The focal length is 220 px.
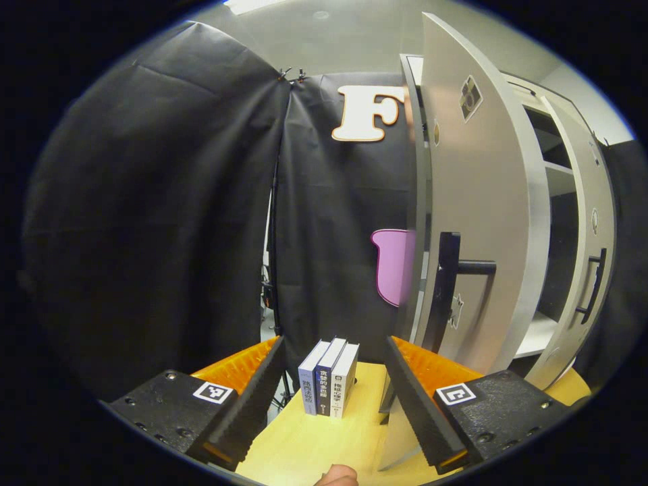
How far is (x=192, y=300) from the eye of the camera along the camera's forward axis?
50.5cm

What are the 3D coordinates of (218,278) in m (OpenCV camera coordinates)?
(-0.315, 0.117, 0.579)

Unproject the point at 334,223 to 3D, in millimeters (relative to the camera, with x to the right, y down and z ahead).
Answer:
(34, -74, 701)

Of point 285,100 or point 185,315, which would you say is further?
point 285,100

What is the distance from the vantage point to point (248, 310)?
2.138ft

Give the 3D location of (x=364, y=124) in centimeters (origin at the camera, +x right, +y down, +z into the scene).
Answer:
(13.1, -46.6, 63.2)

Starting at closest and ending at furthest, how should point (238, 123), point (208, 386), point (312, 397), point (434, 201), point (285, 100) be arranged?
point (208, 386), point (434, 201), point (312, 397), point (238, 123), point (285, 100)

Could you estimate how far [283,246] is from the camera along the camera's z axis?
0.715 meters

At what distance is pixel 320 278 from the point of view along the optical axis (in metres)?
0.724

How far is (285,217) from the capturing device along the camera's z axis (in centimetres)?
70.8

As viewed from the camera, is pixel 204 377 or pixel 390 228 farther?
pixel 390 228

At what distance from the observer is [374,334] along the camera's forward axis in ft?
2.284

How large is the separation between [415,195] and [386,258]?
378mm

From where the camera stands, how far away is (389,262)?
65.7 cm

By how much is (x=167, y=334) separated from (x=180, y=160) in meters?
0.521

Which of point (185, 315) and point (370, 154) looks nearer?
point (185, 315)

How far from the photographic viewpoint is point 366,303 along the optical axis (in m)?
0.694

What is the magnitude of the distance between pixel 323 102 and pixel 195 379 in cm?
91.6

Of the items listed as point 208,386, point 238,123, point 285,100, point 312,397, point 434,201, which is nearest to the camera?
point 208,386

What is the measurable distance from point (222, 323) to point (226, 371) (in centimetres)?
60.6

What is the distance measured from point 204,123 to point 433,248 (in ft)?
2.150

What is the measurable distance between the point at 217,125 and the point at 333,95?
0.468 meters

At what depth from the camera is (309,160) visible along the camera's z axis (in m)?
0.704
